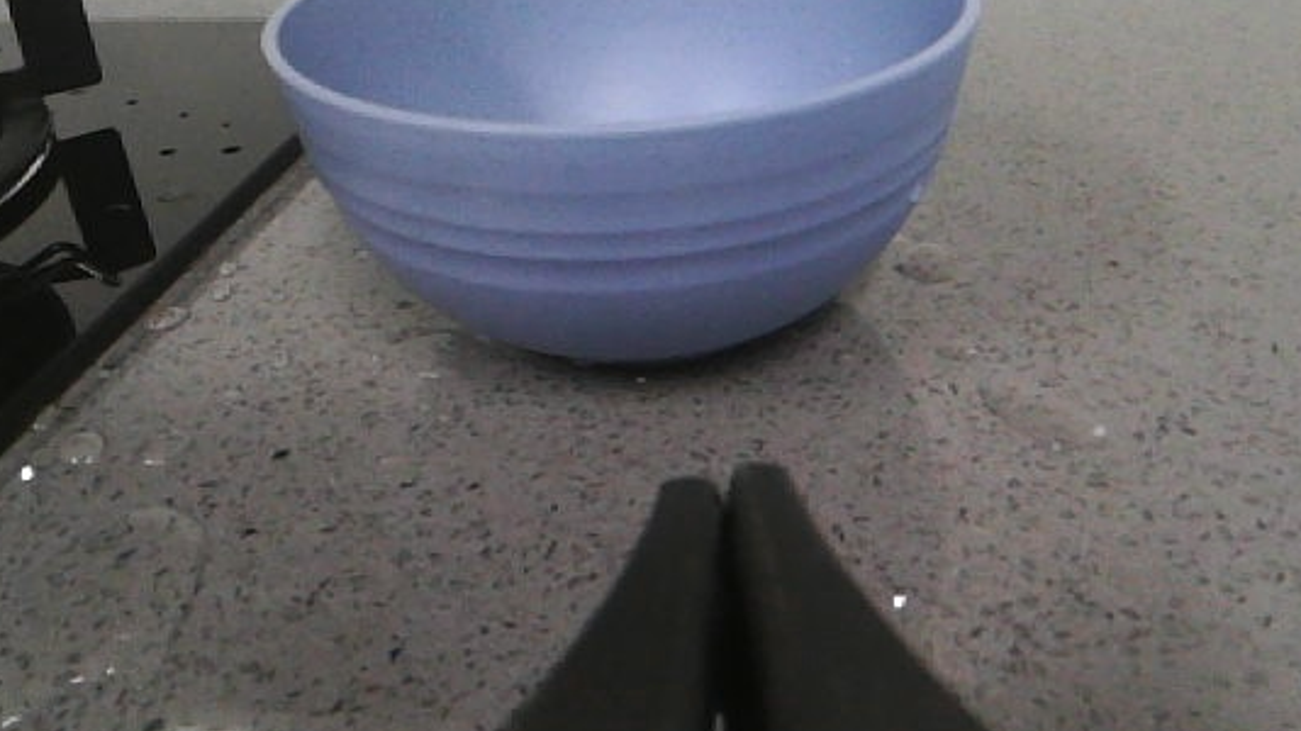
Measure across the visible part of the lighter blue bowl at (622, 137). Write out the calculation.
Actual size ≈ 12.1 cm
Edges: (303, 137), (944, 137)
Size in pixels = 944 - 303 = 641 px
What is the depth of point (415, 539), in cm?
21.7
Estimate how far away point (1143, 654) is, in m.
0.188
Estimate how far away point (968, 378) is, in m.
0.254
